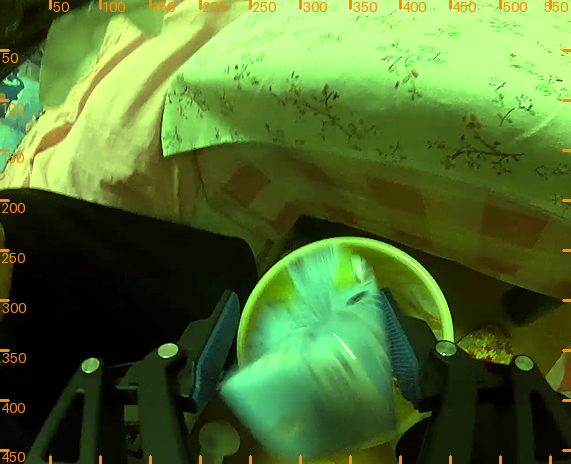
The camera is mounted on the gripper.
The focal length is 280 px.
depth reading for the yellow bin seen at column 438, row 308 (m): 0.222
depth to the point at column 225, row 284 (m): 0.345
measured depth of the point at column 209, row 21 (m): 0.280
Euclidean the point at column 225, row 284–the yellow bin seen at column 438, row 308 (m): 0.248
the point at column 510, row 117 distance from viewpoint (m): 0.098
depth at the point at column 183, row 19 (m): 0.269
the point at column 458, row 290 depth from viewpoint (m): 0.412
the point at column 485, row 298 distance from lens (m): 0.386
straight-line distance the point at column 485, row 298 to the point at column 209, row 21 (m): 0.608
